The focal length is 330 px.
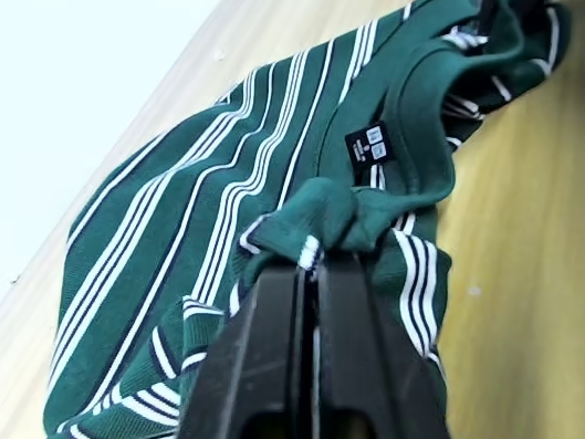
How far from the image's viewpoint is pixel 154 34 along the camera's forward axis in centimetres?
66.6

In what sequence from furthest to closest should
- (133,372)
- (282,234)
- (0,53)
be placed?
1. (0,53)
2. (133,372)
3. (282,234)

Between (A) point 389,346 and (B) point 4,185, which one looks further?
(B) point 4,185

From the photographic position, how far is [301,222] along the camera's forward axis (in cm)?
9.2

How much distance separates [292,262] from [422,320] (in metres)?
0.052

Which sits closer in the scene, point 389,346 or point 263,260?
point 389,346

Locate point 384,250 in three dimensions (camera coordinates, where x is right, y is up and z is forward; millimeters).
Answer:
(29, -10, 106)

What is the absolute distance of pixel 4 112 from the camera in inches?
21.49

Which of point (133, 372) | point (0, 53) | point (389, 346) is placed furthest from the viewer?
point (0, 53)

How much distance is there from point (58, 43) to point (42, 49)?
0.026 meters

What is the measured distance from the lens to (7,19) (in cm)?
53.4

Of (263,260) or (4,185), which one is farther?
(4,185)

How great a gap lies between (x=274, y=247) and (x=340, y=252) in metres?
0.018

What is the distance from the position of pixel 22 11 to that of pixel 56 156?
231 mm

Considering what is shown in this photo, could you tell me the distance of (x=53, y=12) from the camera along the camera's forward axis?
573mm

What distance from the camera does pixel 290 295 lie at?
70mm

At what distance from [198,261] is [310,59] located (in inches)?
6.75

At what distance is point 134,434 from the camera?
0.127m

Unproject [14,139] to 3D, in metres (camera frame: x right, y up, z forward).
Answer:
(-0.451, 0.129, 0.557)

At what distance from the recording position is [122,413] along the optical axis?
0.432ft

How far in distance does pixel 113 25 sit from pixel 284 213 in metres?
0.719

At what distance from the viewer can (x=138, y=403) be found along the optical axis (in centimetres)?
13.1

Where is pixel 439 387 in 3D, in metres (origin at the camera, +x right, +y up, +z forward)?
(0.049, -0.056, 0.110)
